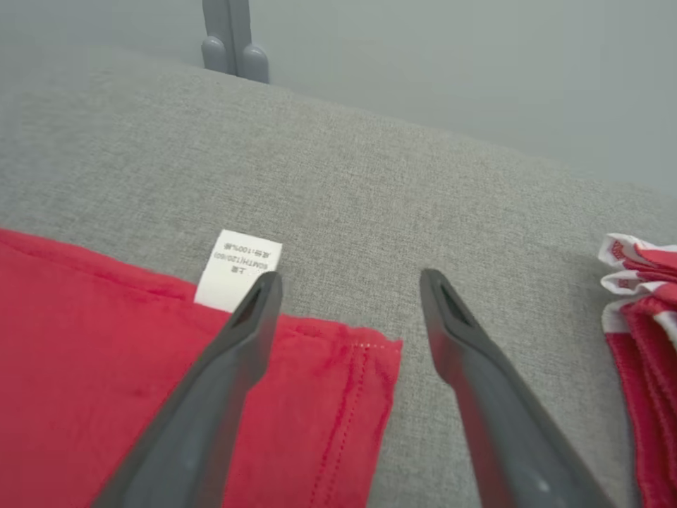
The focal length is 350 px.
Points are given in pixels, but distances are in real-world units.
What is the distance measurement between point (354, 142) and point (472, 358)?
18.1 cm

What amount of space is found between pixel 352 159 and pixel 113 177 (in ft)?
0.434

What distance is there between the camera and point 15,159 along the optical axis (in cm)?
17.8

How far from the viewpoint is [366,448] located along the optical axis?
12.6 centimetres

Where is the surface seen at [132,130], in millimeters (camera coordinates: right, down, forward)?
(-121, -73, 202)

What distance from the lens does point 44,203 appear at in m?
0.164

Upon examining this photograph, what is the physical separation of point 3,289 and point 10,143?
99mm

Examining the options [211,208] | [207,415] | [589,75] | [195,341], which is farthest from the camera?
[589,75]

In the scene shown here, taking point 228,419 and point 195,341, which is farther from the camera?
point 195,341

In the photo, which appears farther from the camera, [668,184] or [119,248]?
[668,184]

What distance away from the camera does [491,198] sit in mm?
218

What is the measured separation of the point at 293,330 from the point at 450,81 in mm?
473

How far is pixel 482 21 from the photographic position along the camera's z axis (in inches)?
16.64

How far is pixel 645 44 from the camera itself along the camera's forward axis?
39.7 centimetres

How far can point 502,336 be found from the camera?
0.530ft

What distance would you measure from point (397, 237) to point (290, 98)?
137 mm

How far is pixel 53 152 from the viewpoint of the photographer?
184 millimetres

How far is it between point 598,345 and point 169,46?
673 millimetres

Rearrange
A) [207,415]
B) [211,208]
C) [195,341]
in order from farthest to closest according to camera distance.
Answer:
[211,208] > [195,341] > [207,415]

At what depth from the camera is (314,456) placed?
12.2 cm

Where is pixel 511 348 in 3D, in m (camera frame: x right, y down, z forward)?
(0.079, 0.043, 0.160)

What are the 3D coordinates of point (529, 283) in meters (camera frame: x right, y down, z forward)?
(0.100, 0.015, 0.183)

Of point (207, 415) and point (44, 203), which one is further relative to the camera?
point (44, 203)
